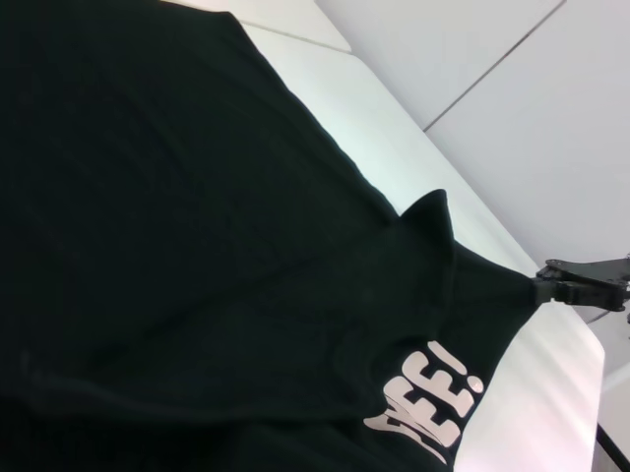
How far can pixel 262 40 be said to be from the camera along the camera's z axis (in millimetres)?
695

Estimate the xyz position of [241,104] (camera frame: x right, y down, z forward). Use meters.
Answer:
(-0.056, -0.114, 0.508)

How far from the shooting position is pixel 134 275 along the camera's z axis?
0.31m

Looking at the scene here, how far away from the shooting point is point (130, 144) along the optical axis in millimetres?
373

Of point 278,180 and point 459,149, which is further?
point 459,149

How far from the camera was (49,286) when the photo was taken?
269 millimetres

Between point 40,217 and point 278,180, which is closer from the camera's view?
point 40,217

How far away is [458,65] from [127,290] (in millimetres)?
768

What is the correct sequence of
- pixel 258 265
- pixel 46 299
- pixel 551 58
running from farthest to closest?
pixel 551 58 > pixel 258 265 > pixel 46 299

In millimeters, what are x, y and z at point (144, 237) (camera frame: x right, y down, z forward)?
(-90, -1, 329)

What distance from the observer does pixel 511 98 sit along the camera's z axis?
0.91 m

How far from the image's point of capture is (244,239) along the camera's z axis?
15.39 inches

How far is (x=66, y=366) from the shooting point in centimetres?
25.0

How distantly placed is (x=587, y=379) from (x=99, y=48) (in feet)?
2.06

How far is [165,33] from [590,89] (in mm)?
633

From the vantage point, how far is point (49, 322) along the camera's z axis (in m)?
0.26

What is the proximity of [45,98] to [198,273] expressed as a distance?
0.13 m

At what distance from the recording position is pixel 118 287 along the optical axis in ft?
0.97

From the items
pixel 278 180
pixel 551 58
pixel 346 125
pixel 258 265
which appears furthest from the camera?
pixel 551 58

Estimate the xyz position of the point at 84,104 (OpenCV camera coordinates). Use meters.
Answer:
(-0.136, -0.082, 0.367)

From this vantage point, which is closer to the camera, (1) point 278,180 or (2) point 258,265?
(2) point 258,265

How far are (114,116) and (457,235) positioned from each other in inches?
18.31

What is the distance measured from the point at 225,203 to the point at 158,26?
0.19 m
